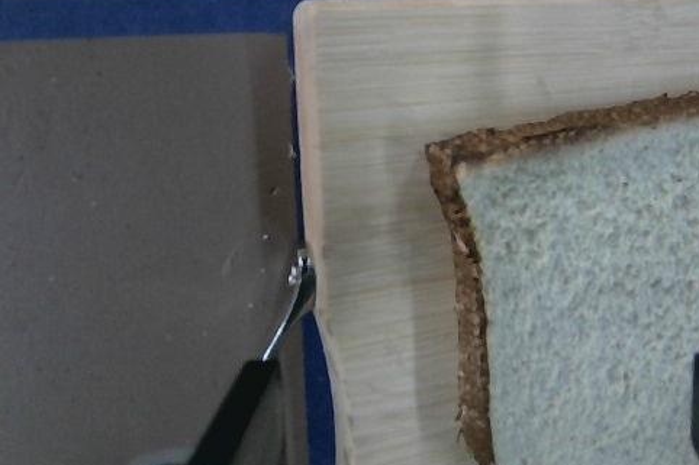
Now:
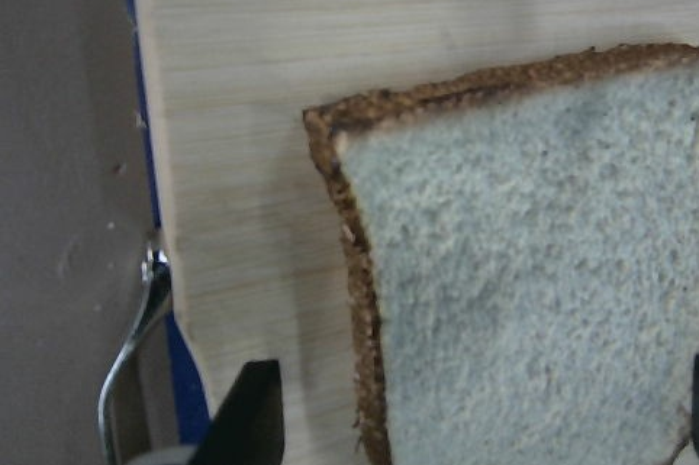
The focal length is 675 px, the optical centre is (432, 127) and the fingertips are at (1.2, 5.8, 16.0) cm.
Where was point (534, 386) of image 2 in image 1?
[613, 391]
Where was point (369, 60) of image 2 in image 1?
[478, 103]
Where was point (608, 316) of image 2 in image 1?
[679, 331]
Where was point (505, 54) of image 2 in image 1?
[590, 99]
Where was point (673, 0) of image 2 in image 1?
out of view
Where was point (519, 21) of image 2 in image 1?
[602, 71]
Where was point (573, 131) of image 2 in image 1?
[650, 165]
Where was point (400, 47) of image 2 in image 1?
[504, 93]
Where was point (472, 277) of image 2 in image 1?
[562, 289]
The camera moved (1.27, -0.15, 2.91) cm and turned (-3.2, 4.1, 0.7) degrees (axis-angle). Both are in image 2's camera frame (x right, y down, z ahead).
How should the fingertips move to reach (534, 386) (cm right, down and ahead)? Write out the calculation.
Match in image 1: (613, 391)
Lens distortion: small
Without the rotation = (613, 391) rotated by (3.2, -4.1, -0.7) degrees = (562, 343)
Parallax in y = 343 − 386 = -43 px
Pixels from centre = 343 − 127 = 216 px
Depth = (focal length × move down − pixels from centre × move ahead) / parallax = (675 × (-0.15) − 216 × 2.91) / (-43) = (-101.25 − 628.56) / (-43) = -729.81 / (-43) = 17.0 cm
Right of the camera = (x − centre x) × depth / focal length = (534 − 432) × 17.0 / 675 = 2.6 cm
Down from the camera = (y − centre y) × depth / focal length = (386 − 127) × 17.0 / 675 = 6.5 cm
From the fingertips = (right, down, depth) − fingertips = (2.6, 6.5, 17.0) − (1.2, 5.8, 16.0) = (1.4, 0.7, 1.0) cm
Is that point where the fingertips would close? maybe
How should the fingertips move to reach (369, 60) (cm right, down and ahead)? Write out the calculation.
Match in image 1: (478, 103)
Lens distortion: small
Without the rotation = (478, 103) rotated by (3.2, -4.1, -0.7) degrees = (429, 65)
Parallax in x = 429 − 369 = 60 px
Pixels from centre = 429 − 432 = -3 px
Depth = (focal length × move right − pixels from centre × move ahead) / parallax = (675 × 1.27 − (-3) × 2.91) / 60 = (857.25 − (-8.73)) / 60 = 865.98 / 60 = 14.4 cm
Right of the camera = (x − centre x) × depth / focal length = (369 − 432) × 14.4 / 675 = -1.3 cm
Down from the camera = (y − centre y) × depth / focal length = (60 − 127) × 14.4 / 675 = -1.4 cm
From the fingertips = (right, down, depth) − fingertips = (-1.3, -1.4, 14.4) − (1.2, 5.8, 16.0) = (-2.5, -7.2, -1.6) cm
Is that point where the fingertips would close? no
